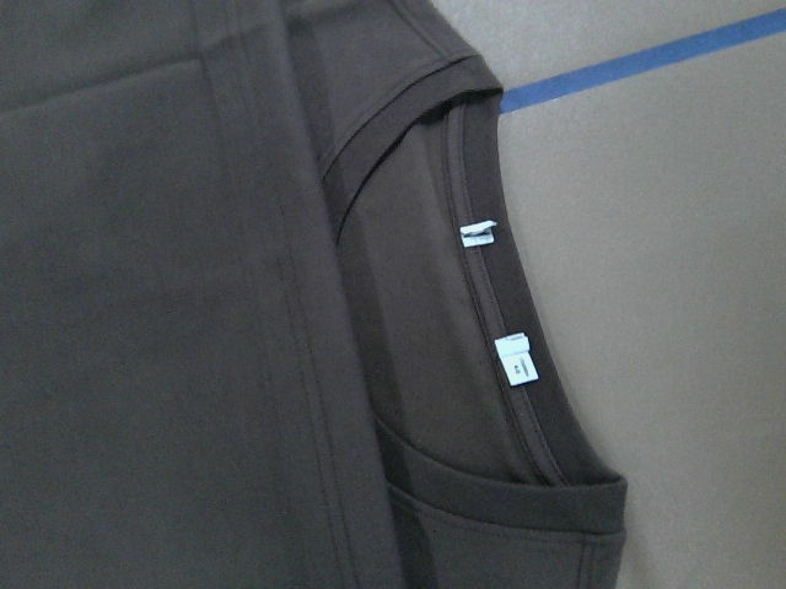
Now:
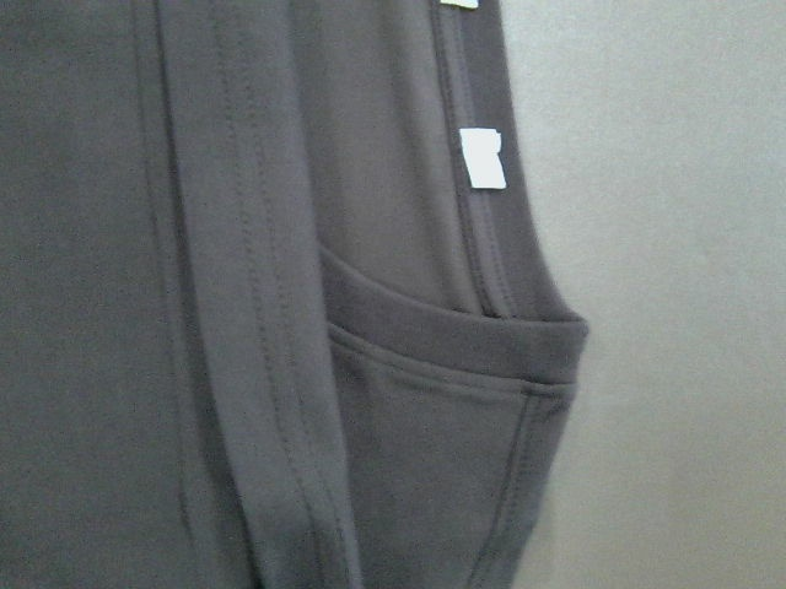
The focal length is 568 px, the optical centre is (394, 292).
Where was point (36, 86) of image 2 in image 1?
[294, 348]
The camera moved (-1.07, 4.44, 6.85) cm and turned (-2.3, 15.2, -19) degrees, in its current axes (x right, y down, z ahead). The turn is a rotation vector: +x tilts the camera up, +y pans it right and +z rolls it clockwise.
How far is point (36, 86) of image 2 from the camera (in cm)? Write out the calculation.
In image 1: (294, 348)
Lens distortion: small
With the camera's turn undone = (294, 348) rotated by (2.3, -15.2, 19) degrees = (120, 264)
Disparity in y = 264 − 86 = 178 px
Pixels from centre = 264 − 292 = -28 px
Depth = (focal length × move down − pixels from centre × move ahead) ÷ disparity = (568 × 4.44 − (-28) × 6.85) ÷ 178 = (2521.92 − (-191.8)) ÷ 178 = 2713.72 ÷ 178 = 15.2 cm
